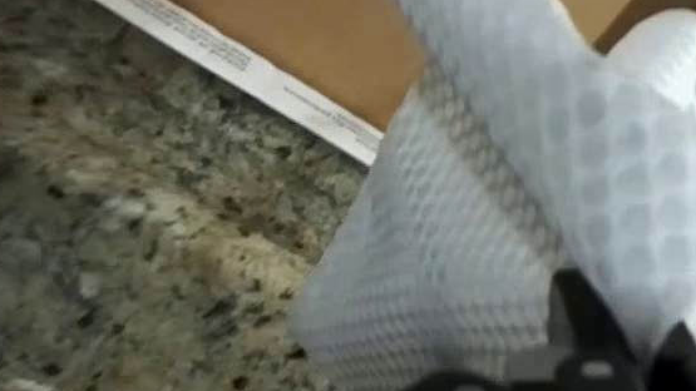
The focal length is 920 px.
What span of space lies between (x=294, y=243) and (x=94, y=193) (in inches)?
3.93

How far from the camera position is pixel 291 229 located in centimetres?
48.7

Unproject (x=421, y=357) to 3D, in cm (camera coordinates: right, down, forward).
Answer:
(1.6, 3.4, 19.1)

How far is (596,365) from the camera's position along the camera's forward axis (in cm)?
12.6

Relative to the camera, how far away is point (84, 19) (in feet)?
1.597

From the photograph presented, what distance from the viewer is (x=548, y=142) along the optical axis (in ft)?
0.514

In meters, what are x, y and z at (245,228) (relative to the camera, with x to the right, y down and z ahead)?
(-0.048, 0.016, 0.446)

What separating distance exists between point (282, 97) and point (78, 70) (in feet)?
0.340

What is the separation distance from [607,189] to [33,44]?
1.299 feet

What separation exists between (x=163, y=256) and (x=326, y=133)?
105 mm

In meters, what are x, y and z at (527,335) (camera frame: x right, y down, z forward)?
(0.033, 0.026, 0.166)

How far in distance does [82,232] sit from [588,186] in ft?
1.058

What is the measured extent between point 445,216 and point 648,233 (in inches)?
1.97

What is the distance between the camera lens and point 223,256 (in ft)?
1.414

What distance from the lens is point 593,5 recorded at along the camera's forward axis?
47.1 cm

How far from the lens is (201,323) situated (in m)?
0.449

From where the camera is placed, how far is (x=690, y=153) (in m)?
0.147

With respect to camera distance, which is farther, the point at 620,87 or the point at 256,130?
the point at 256,130

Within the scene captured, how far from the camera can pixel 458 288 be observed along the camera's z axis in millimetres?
180
